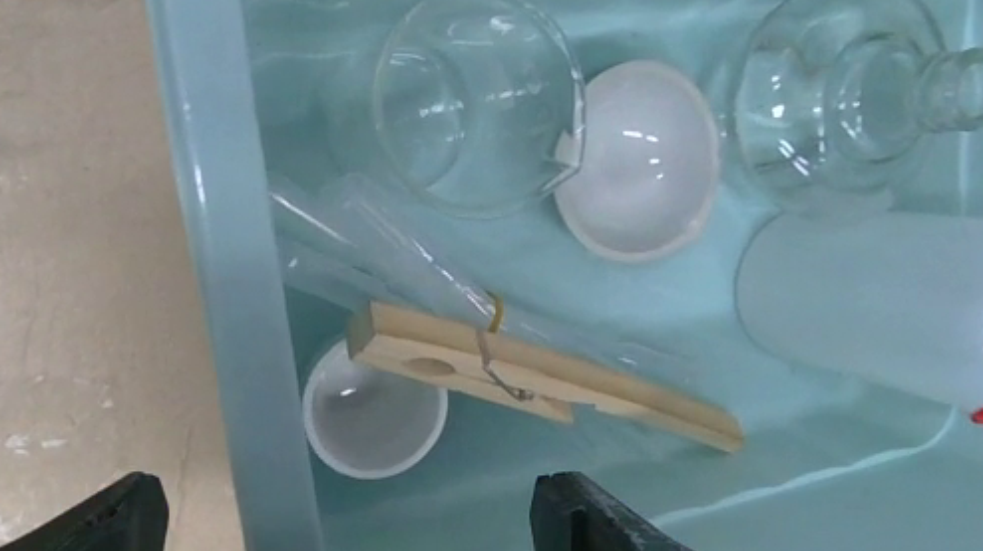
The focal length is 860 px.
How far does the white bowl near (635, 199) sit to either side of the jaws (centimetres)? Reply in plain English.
Laterally, the white bowl near (635, 199) lies away from the gripper tips by 8.8 centimeters to the right.

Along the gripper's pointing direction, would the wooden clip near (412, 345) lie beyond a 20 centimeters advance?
No.

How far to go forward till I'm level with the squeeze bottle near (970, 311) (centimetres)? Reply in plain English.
To be level with the squeeze bottle near (970, 311), the gripper must still advance 9.0 centimeters.

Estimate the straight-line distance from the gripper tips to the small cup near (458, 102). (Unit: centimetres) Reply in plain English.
The small cup near (458, 102) lies roughly 15.4 centimeters from the fingertips.

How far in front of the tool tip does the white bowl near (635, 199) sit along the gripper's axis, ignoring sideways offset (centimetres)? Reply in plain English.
The approach-axis offset between the TCP and the white bowl near (635, 199) is 15.6 centimeters.

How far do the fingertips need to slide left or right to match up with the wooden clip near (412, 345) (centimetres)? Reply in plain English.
The left-right offset of the wooden clip near (412, 345) with respect to the end effector is 1.0 centimeters to the right.

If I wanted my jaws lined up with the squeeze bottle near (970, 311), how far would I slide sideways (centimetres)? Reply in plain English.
With respect to the gripper tips, the lateral displacement of the squeeze bottle near (970, 311) is 17.0 centimeters to the right.

